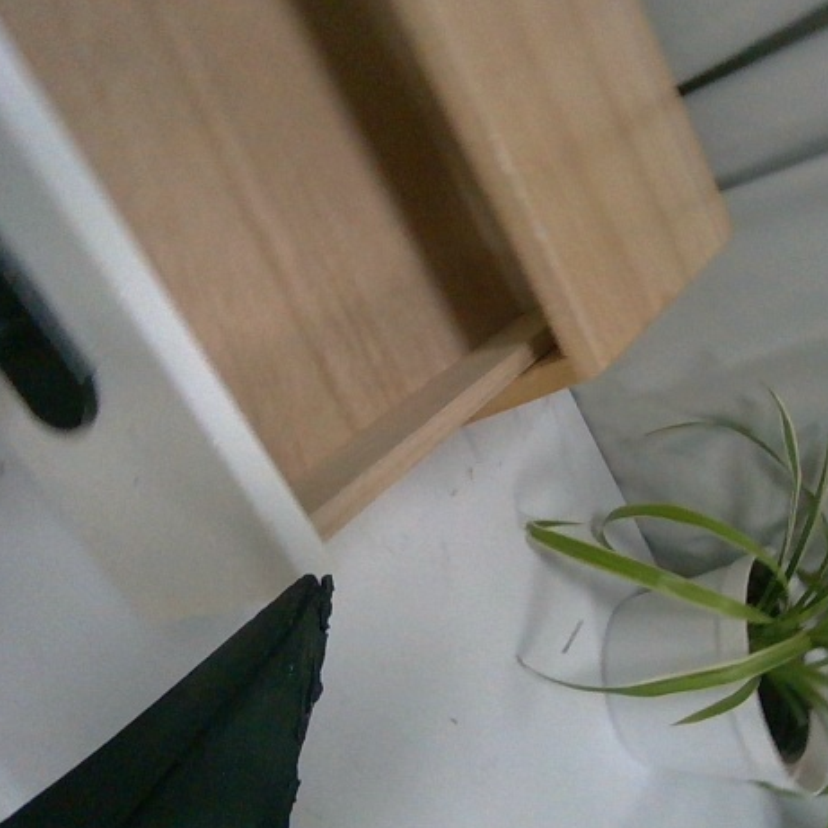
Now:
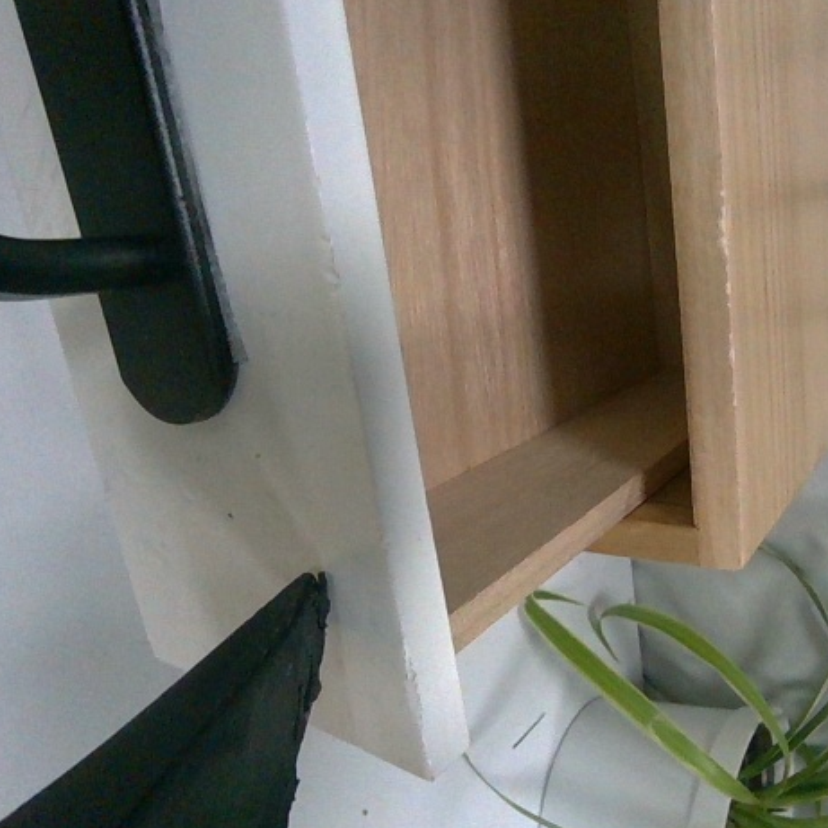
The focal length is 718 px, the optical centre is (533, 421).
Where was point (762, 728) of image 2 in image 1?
[758, 562]
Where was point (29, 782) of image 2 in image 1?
hidden
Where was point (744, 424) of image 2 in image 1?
[568, 279]
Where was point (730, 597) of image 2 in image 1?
[702, 474]
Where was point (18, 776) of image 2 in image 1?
hidden
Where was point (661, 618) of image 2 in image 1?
[650, 507]
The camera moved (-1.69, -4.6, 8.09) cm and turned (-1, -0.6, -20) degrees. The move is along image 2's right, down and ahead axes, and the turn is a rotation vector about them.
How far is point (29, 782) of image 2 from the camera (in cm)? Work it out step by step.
In image 1: hidden, so can't triangulate
Estimated depth ≈ 23.1 cm
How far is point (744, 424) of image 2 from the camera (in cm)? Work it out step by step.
In image 1: (568, 279)
Lens distortion: small
Corrected for the turn = (568, 279) rotated by (1, 0.6, 20) degrees = (624, 288)
Parallax in y = 288 - 424 = -136 px
Pixels from centre = 288 - 421 = -133 px
Depth = (focal length * move down - pixels from centre * move ahead) / parallax = (718 * (-4.6) - (-133) * 8.09) / (-136) = (-3302.8 - (-1075.97)) / (-136) = -2226.83 / (-136) = 16.4 cm
